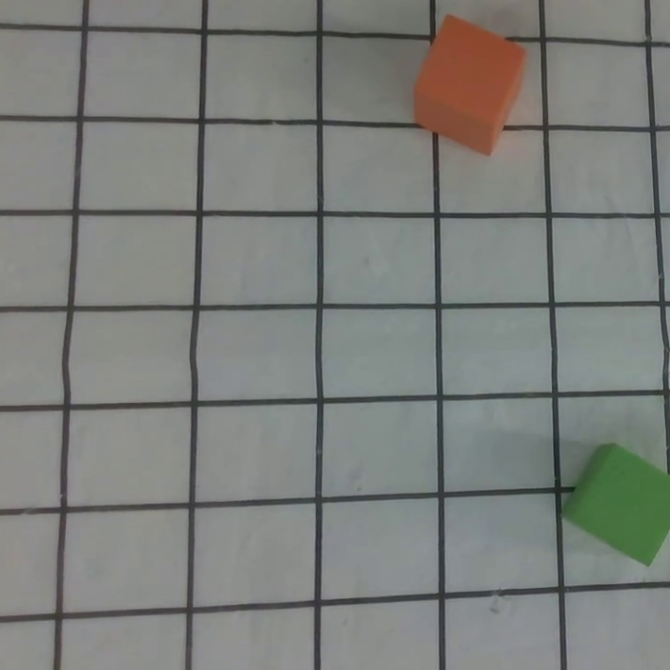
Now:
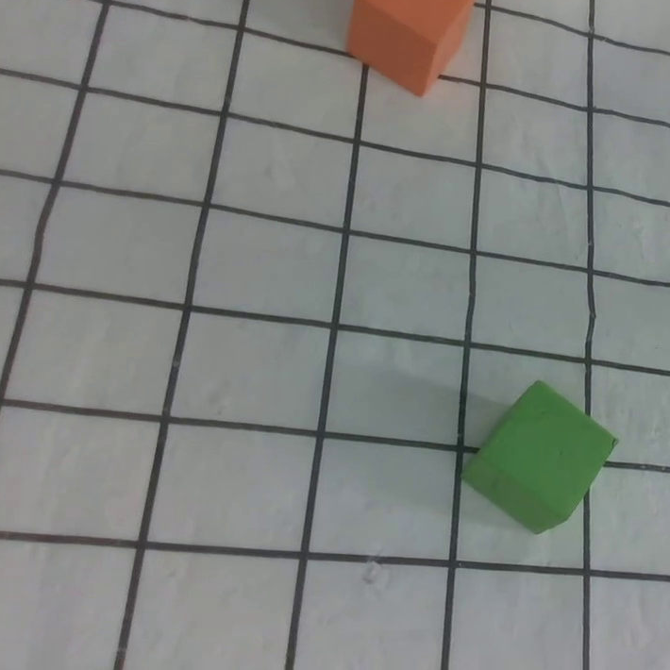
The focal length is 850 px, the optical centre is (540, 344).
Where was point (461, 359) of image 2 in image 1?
[551, 409]
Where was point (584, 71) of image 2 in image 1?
[644, 86]
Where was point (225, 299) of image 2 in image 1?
[348, 388]
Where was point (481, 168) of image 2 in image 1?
[551, 217]
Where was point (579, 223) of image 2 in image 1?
[649, 255]
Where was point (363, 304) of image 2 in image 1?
[461, 372]
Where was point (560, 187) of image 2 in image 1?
[628, 220]
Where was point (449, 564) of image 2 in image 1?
[559, 590]
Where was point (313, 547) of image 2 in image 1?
[448, 589]
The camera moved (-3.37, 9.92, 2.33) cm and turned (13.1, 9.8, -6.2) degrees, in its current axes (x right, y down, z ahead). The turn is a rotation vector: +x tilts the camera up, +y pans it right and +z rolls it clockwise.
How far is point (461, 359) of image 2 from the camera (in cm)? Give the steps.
Same point in image 1: (551, 409)
Lens distortion: small
Without the rotation = (551, 409) rotated by (-13.1, -9.8, 6.2) degrees = (383, 607)
Shift in y = 607 − 359 = 248 px
Pixels from centre = 607 − 344 = 263 px
Depth = (focal length × move down − pixels from centre × move ahead) ÷ shift = (850 × 9.92 − 263 × 2.33) ÷ 248 = (8432 − 612.79) ÷ 248 = 7819.21 ÷ 248 = 31.5 cm
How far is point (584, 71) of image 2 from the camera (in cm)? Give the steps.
Same point in image 1: (644, 86)
Lens distortion: small
Without the rotation = (644, 86) rotated by (-13.1, -9.8, 6.2) degrees = (512, 293)
Shift in y = 293 − 71 = 222 px
Pixels from centre = 293 − 344 = -51 px
Depth = (focal length × move down − pixels from centre × move ahead) ÷ shift = (850 × 9.92 − (-51) × 2.33) ÷ 222 = (8432 − (-118.83)) ÷ 222 = 8550.83 ÷ 222 = 38.5 cm
